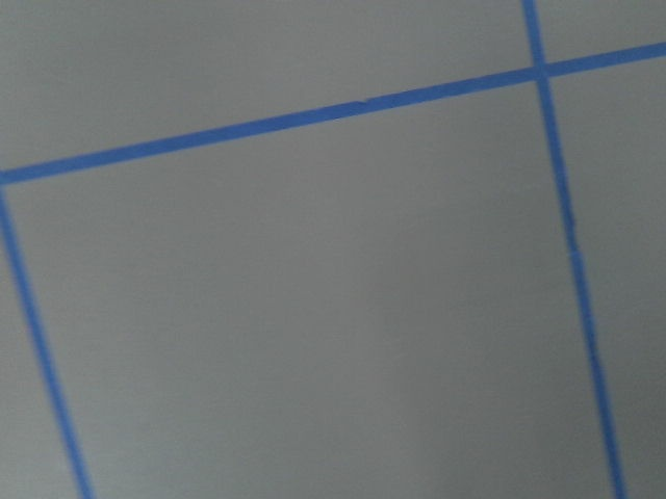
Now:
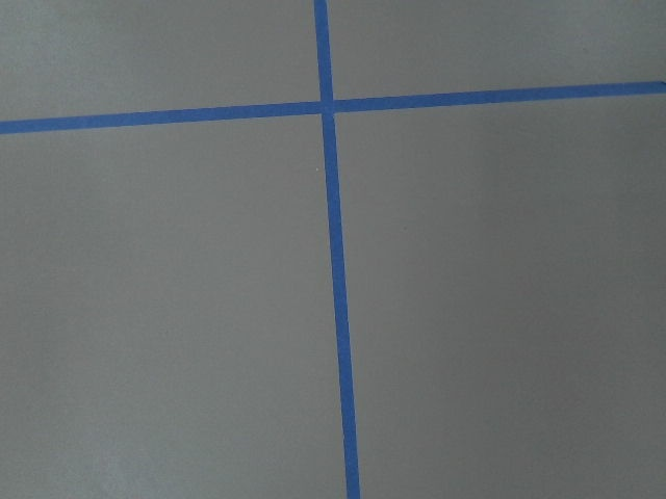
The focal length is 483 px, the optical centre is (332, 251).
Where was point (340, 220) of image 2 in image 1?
out of view
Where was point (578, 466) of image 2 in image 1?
out of view
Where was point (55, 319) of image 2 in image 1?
out of view
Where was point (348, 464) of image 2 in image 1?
out of view
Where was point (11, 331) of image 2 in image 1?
out of view
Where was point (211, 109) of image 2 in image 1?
out of view
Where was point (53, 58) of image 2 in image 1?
out of view
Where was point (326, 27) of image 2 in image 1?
out of view
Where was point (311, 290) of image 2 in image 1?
out of view
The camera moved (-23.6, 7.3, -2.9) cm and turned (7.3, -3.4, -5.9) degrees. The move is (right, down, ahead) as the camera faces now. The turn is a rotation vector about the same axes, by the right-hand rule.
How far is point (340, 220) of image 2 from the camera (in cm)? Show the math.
Same point in image 1: out of view, so can't triangulate
Depth ≈ 37.1 cm
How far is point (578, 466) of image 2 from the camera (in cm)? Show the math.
Same point in image 1: out of view, so can't triangulate
Depth ≈ 36.8 cm
